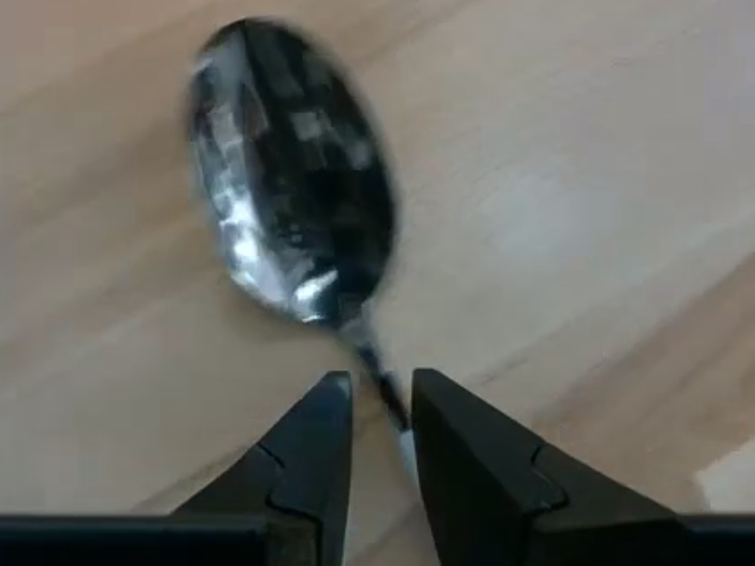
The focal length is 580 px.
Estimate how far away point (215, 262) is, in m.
0.12
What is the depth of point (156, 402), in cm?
11.6
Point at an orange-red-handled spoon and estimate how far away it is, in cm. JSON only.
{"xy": [296, 194], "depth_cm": 11.0}
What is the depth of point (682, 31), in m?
0.13
